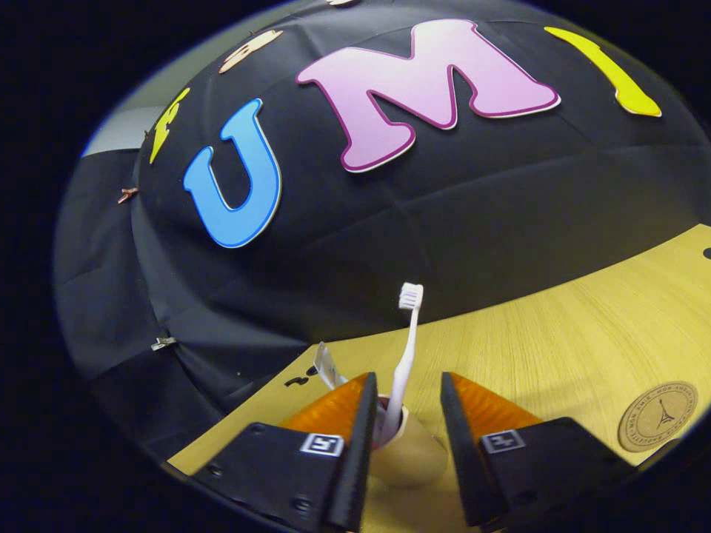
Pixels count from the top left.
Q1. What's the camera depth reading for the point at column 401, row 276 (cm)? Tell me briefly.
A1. The camera sees the point at column 401, row 276 at a depth of 41.1 cm.

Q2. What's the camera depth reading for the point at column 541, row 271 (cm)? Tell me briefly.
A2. The camera sees the point at column 541, row 271 at a depth of 30.8 cm.

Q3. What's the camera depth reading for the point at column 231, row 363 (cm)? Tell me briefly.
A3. The camera sees the point at column 231, row 363 at a depth of 63.1 cm.

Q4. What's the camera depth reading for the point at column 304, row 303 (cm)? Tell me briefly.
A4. The camera sees the point at column 304, row 303 at a depth of 52.8 cm.

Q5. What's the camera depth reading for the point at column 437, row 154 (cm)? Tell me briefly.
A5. The camera sees the point at column 437, row 154 at a depth of 28.5 cm.

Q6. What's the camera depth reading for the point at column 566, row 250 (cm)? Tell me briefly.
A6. The camera sees the point at column 566, row 250 at a depth of 27.0 cm.

